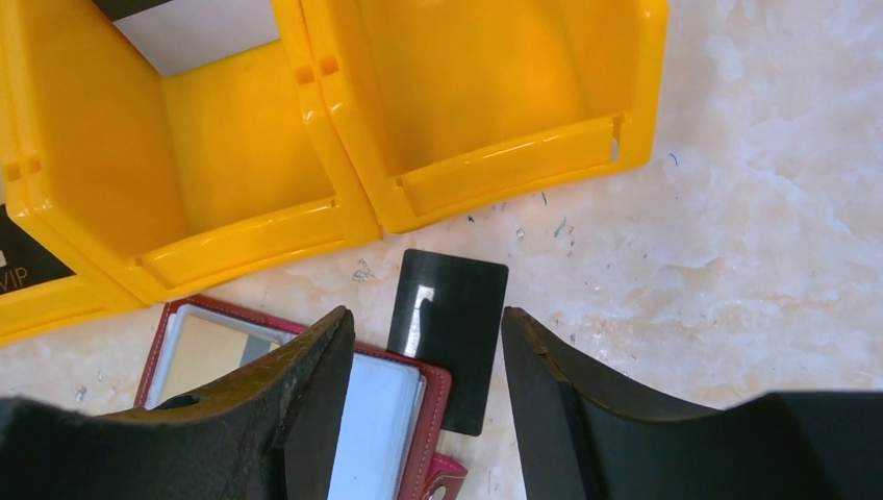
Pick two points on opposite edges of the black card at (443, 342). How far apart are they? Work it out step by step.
Physical size ≈ 5.3 cm
Edge pixels: (391, 333), (495, 351)
Apparent size = sqrt((495 - 391)^2 + (351 - 333)^2) = 106 px
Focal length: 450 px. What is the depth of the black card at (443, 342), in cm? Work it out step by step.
Depth = focal length * physical size / apparent size = 450 * 5.3 / 106 = 22.5 cm
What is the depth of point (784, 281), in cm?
20.9
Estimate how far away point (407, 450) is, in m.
0.21
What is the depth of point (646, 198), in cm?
21.9
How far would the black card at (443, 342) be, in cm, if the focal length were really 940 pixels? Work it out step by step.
Depth = focal length * physical size / apparent size = 940 * 5.3 / 106 = 47.0 cm
